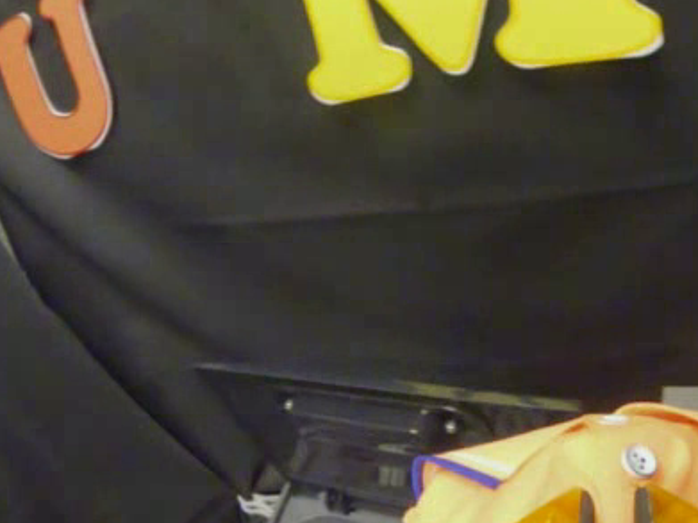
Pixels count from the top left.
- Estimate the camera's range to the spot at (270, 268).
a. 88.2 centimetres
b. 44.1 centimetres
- a
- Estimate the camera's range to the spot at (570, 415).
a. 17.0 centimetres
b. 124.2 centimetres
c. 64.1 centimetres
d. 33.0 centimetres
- d
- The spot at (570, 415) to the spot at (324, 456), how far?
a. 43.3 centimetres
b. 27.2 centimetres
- b
